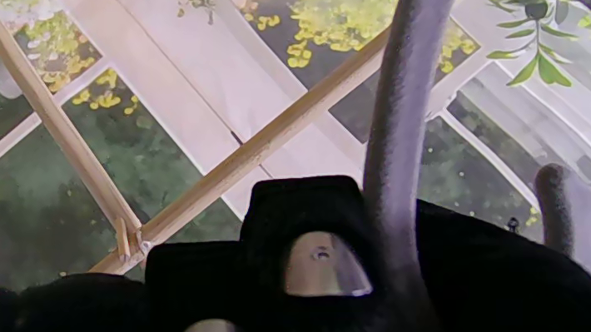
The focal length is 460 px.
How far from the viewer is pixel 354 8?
1.586 feet

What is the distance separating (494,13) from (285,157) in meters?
0.28

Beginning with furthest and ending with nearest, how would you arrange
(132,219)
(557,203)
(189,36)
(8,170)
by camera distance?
1. (189,36)
2. (8,170)
3. (132,219)
4. (557,203)

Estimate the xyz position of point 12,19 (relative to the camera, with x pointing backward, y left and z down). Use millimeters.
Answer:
(-405, 270, -142)

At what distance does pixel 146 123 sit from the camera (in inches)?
15.94

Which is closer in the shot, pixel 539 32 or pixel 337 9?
pixel 337 9

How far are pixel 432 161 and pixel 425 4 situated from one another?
1.193 feet

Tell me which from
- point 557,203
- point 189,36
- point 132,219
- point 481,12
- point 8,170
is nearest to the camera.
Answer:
point 557,203

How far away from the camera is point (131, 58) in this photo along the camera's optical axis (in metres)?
0.42

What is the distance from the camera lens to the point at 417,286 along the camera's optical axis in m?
0.10

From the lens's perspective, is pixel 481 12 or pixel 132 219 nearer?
pixel 132 219

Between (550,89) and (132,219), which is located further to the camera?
(550,89)

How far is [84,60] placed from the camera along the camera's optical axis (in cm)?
40.8

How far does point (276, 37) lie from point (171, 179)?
17.3 centimetres

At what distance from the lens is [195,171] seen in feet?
1.32

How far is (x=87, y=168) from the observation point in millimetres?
273

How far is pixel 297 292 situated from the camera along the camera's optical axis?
8.3 centimetres

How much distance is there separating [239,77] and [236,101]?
0.96 inches

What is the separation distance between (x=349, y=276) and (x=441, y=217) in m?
0.03

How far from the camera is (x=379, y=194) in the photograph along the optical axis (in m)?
0.11

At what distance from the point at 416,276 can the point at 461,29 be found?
0.46 m

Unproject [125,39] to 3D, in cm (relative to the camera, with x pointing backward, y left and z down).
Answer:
(-42.1, 16.2, -12.1)

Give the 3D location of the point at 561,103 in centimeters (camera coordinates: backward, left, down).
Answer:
(-53.1, -26.8, -6.2)
